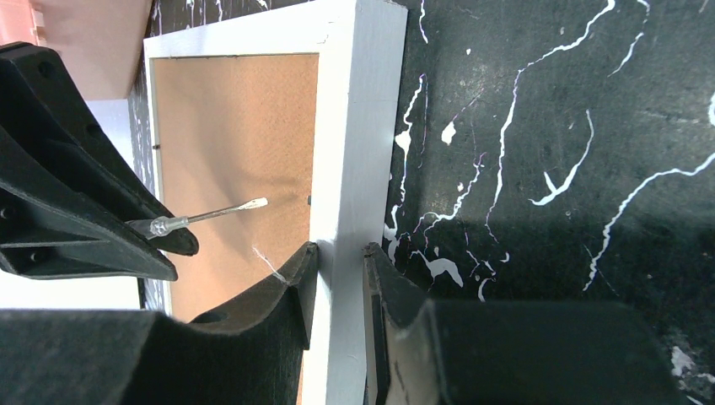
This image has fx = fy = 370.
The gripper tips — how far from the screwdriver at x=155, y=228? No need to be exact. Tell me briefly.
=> Around 0.11 meters, I'd say.
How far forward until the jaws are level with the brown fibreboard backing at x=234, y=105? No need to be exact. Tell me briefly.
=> Around 0.11 meters to go.
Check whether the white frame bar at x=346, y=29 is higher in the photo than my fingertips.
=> Yes.
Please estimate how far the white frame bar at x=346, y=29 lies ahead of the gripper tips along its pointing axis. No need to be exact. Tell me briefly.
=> 0.05 meters along the approach axis.
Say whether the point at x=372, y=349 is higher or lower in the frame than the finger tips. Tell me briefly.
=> The point at x=372, y=349 is lower in the frame.
